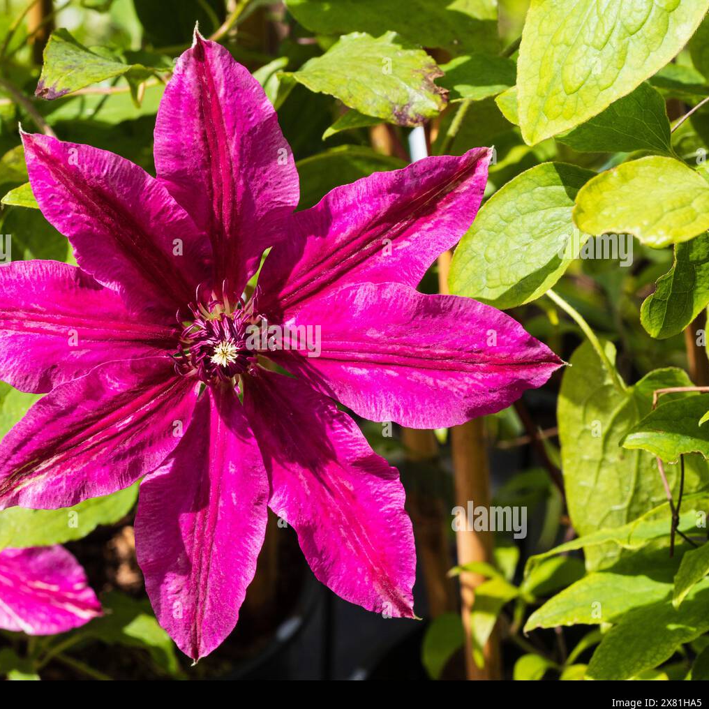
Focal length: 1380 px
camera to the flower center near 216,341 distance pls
The camera's distance to the flower center near 216,341 comes out to 31.7 centimeters.
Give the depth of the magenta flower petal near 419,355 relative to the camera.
The picture puts the magenta flower petal near 419,355 at a depth of 30.0 centimeters.
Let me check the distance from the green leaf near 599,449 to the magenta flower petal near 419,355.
The green leaf near 599,449 and the magenta flower petal near 419,355 are 8.6 centimeters apart.
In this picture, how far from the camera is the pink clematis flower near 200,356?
The distance from the camera to the pink clematis flower near 200,356 is 31.7 centimeters.
